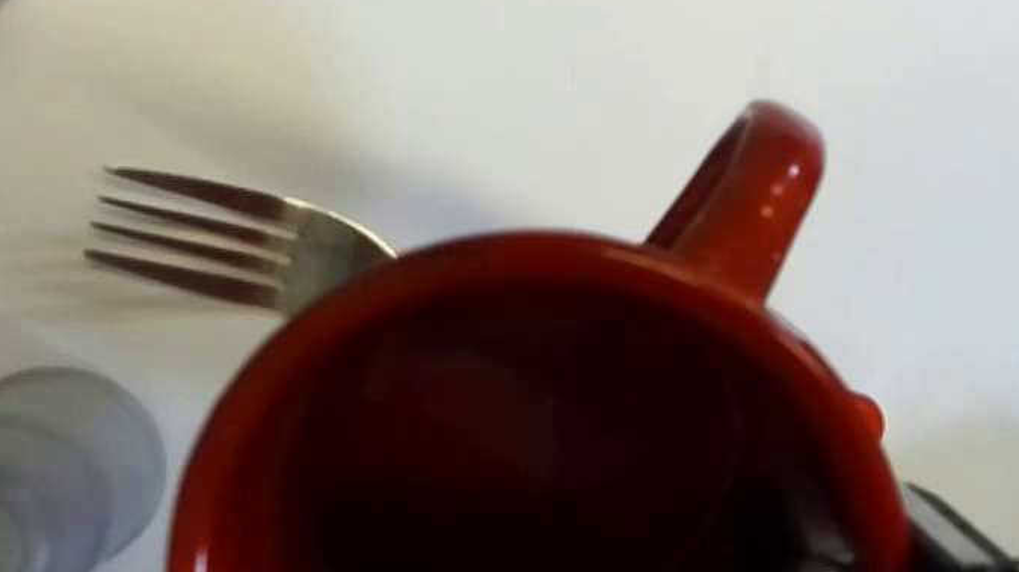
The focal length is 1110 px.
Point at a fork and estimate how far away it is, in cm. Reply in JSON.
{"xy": [272, 263], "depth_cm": 25.5}
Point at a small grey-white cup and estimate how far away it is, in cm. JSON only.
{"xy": [24, 485], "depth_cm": 18.7}
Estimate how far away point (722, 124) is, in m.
0.282
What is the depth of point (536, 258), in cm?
13.1
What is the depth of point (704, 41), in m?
0.279
